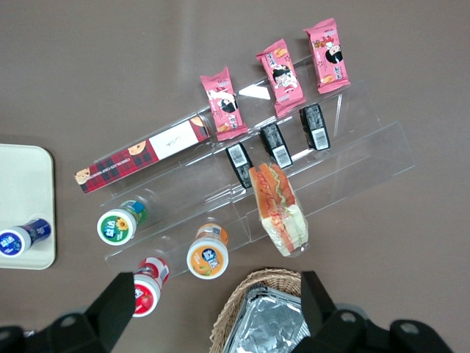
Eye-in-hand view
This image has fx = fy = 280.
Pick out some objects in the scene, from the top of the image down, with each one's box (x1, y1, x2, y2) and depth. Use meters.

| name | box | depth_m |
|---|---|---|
| pink snack packet | [304, 18, 350, 93] | 0.503 |
| pink snack packet | [256, 39, 306, 117] | 0.497 |
| clear acrylic display stand | [101, 58, 414, 277] | 0.591 |
| pink snack packet | [200, 67, 247, 141] | 0.514 |
| small black box | [300, 104, 330, 151] | 0.438 |
| red plaid cookie box | [75, 116, 210, 193] | 0.470 |
| white tray | [0, 143, 56, 270] | 0.587 |
| packaged sandwich | [250, 163, 308, 257] | 0.344 |
| white bottle green label | [120, 200, 147, 224] | 0.480 |
| white bottle green label | [101, 215, 129, 243] | 0.429 |
| white bottle blue label | [19, 218, 51, 245] | 0.569 |
| white bottle orange label | [196, 223, 228, 246] | 0.425 |
| white bottle blue label | [0, 232, 23, 256] | 0.518 |
| white bottle orange label | [191, 246, 226, 277] | 0.373 |
| wicker basket | [209, 268, 300, 353] | 0.583 |
| silver foil package | [223, 285, 310, 353] | 0.584 |

